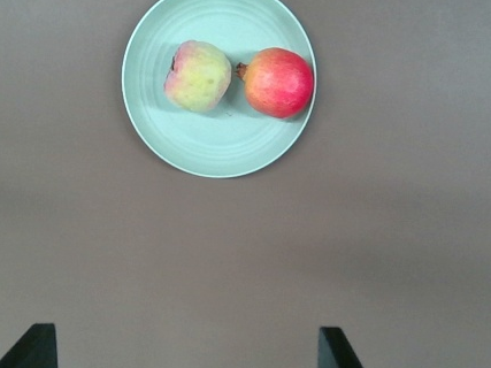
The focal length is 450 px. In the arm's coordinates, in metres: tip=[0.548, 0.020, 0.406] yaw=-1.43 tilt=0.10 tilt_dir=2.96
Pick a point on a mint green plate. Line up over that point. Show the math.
Mint green plate: at (232, 140)
Spot straight below the gripper: (219, 154)
Offset right in the picture ~ 0.016 m
Offset up in the picture ~ 0.016 m
Picture right, in the arm's axes = (cos(yaw), sin(yaw)) = (cos(-1.43), sin(-1.43)) = (0.140, -0.990)
Picture up, in the arm's axes = (-sin(yaw), cos(yaw)) = (0.990, 0.140)
Move = offset right * picture right + offset up * picture up = 0.016 * (0.140, -0.990) + 0.016 * (0.990, 0.140) = (0.018, -0.014) m
Goal = tip + move = (0.548, 0.020) + (0.018, -0.014) = (0.566, 0.006) m
Distance to move = sqrt(0.018**2 + (-0.014)**2) = 0.023 m
Lined up before moving (within 0.02 m)? 0.023 >= 0.02, so no
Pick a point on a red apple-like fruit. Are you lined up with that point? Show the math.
Red apple-like fruit: at (278, 77)
Spot straight below the gripper: (219, 154)
Offset right in the picture ~ 0.067 m
Offset up in the picture ~ 0.092 m
Picture right, in the arm's axes = (cos(yaw), sin(yaw)) = (cos(-1.43), sin(-1.43)) = (0.140, -0.990)
Picture up, in the arm's axes = (-sin(yaw), cos(yaw)) = (0.990, 0.140)
Move = offset right * picture right + offset up * picture up = 0.067 * (0.140, -0.990) + 0.092 * (0.990, 0.140) = (0.100, -0.053) m
Goal = tip + move = (0.548, 0.020) + (0.100, -0.053) = (0.648, -0.033) m
Distance to move = sqrt(0.100**2 + (-0.053)**2) = 0.113 m
Lined up (within 0.02 m)? 0.113 >= 0.02, so no
